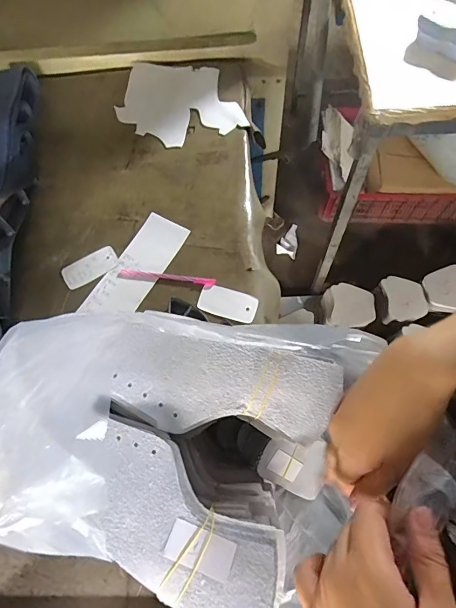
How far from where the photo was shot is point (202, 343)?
33.1 cm

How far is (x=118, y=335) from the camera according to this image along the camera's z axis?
341 mm

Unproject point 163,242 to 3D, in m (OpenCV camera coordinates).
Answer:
(-0.126, -0.120, 0.738)

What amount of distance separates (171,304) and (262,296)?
16.0 cm

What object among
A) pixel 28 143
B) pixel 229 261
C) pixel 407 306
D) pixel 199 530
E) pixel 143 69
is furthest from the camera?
pixel 407 306

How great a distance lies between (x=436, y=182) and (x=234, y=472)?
55.35 inches

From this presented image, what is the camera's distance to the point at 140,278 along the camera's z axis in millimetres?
707

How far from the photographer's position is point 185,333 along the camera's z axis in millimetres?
334

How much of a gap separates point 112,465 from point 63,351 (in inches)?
4.09

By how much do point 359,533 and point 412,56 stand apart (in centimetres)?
89.2

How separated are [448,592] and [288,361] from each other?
0.586 ft

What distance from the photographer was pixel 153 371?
33.1 centimetres

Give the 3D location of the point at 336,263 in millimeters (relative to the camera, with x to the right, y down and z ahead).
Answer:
(482, -178, 1685)

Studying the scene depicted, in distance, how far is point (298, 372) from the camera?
0.332 meters

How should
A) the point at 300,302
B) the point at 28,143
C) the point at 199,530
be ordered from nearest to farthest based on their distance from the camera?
the point at 199,530 < the point at 28,143 < the point at 300,302

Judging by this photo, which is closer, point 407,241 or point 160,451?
point 160,451

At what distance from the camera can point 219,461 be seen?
493 mm

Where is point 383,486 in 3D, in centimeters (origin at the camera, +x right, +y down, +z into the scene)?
(12.4, 14.5, 30.2)

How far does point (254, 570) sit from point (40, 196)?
2.506ft

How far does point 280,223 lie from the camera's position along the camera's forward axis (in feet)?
5.182

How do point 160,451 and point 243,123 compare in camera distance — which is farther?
point 243,123

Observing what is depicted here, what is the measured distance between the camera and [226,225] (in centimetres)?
73.6

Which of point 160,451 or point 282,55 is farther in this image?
point 282,55
